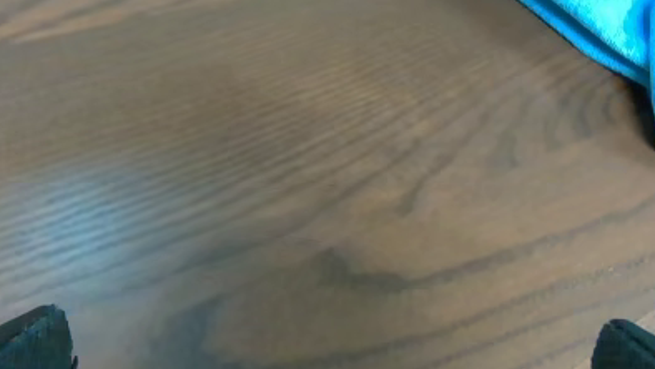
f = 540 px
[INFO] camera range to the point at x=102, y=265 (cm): 23.4
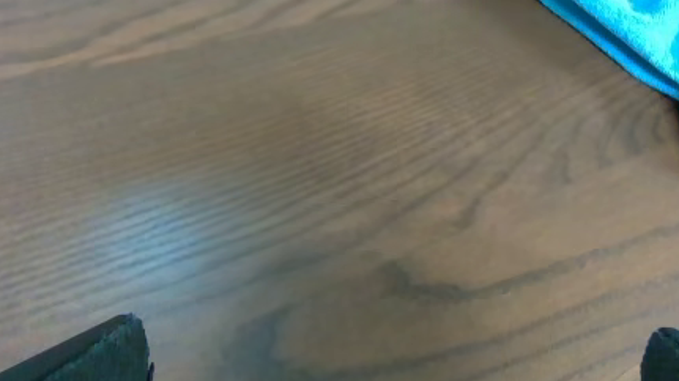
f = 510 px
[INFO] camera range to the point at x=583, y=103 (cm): 33.4
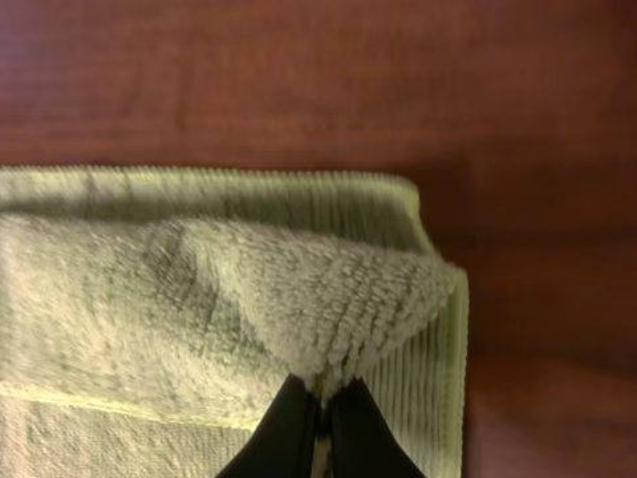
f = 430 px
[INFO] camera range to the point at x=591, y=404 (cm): 11.1
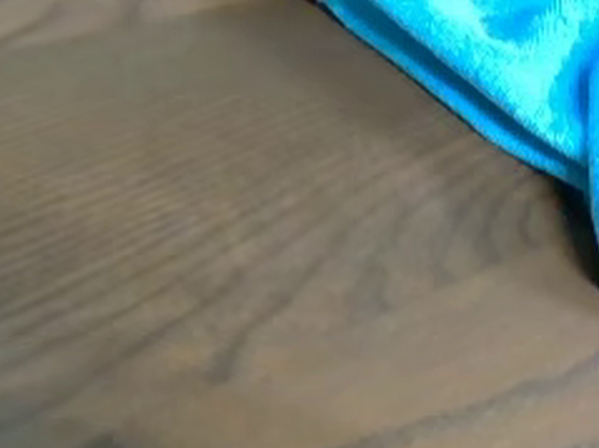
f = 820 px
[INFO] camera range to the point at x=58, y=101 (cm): 33.4
